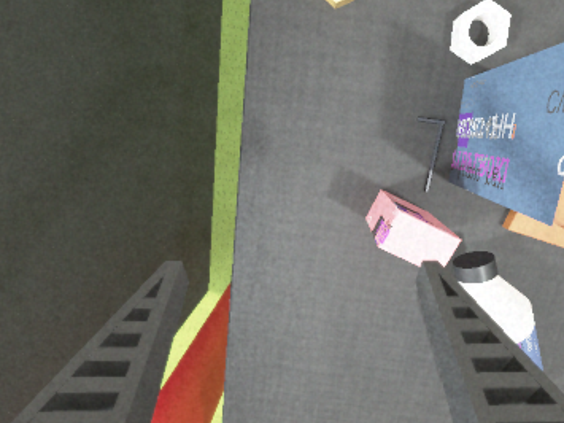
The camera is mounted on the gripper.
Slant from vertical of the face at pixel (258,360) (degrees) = 90
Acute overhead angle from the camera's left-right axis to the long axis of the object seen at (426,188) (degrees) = 84
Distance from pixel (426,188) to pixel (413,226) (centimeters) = 8.2
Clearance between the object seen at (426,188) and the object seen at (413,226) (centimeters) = 1.4
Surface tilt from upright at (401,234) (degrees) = 90
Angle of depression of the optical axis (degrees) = 76
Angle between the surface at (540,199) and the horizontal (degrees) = 90
